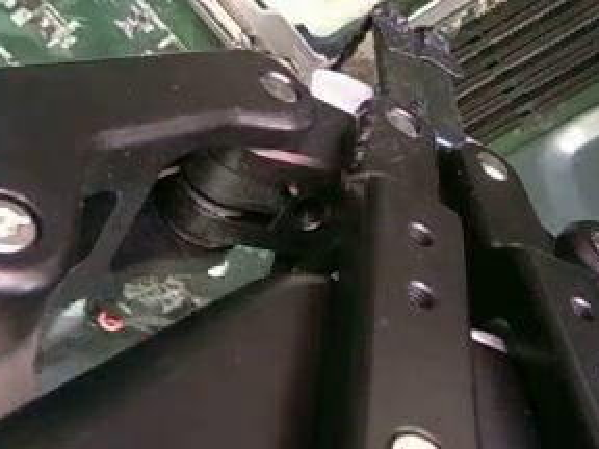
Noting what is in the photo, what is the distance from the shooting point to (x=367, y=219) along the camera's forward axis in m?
0.09

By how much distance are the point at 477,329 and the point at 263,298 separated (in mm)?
32

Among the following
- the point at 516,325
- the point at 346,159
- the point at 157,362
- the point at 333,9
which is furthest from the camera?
the point at 333,9

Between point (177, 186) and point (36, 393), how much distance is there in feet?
0.14

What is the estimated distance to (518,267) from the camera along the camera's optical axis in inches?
3.88

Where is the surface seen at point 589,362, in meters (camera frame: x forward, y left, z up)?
(0.085, -0.029, -0.014)

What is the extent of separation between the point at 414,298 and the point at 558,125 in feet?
0.60

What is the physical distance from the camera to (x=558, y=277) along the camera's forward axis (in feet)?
0.32

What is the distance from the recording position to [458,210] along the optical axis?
0.382 feet

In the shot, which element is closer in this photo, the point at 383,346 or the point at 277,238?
the point at 383,346

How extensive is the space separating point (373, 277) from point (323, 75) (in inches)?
2.32

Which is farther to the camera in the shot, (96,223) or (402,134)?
(402,134)

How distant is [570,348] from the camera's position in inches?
3.38

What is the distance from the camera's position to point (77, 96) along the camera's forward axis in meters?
0.09

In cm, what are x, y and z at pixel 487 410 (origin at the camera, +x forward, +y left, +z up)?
(8.4, -1.9, -1.8)

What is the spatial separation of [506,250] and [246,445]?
0.05 m

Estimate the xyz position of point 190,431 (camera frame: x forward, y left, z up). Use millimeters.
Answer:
(67, 8, -16)

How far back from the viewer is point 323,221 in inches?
4.35

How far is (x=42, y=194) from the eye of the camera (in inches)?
2.98

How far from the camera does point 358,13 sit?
0.22 m

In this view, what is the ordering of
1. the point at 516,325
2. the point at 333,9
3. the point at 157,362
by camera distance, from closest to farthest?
the point at 157,362 → the point at 516,325 → the point at 333,9

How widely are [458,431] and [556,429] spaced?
0.02m
